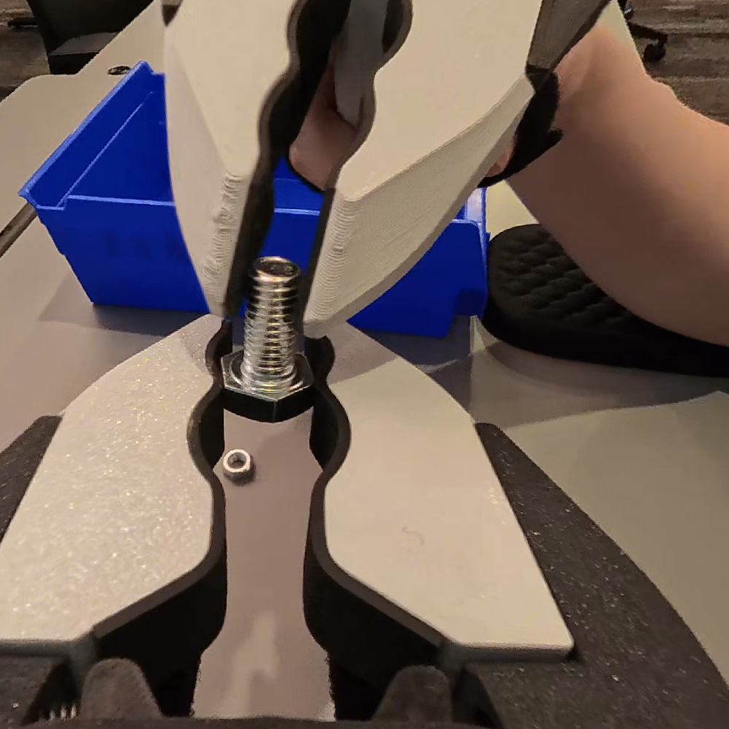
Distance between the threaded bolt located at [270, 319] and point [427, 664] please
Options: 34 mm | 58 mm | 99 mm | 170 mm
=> 58 mm
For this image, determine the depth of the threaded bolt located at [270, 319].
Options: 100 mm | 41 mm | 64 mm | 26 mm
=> 100 mm
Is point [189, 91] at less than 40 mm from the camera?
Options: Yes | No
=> No
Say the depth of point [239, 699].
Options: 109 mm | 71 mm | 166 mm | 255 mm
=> 255 mm
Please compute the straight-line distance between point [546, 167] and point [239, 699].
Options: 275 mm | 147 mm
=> 275 mm
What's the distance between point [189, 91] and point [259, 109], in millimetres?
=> 13 mm
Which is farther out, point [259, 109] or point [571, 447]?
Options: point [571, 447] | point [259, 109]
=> point [571, 447]
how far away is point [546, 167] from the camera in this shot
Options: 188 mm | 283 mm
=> 283 mm
